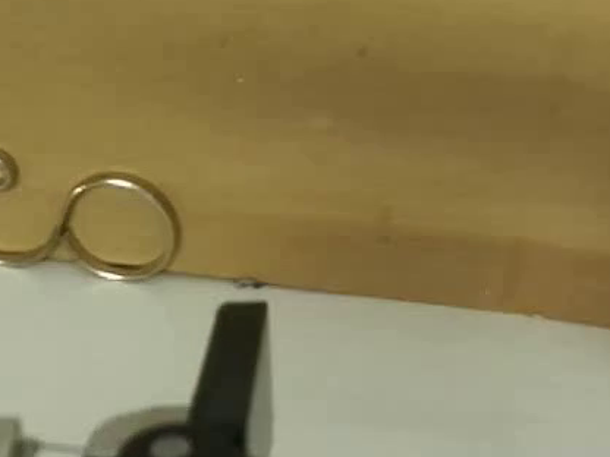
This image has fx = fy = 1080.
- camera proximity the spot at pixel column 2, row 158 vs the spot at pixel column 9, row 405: the spot at pixel column 9, row 405
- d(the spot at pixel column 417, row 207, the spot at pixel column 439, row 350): 1.6 in
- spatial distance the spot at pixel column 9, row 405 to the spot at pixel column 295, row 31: 4.7 in
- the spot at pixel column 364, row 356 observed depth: 11.8 in
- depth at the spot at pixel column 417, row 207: 12.1 in
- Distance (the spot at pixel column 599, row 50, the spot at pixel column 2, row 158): 6.6 in
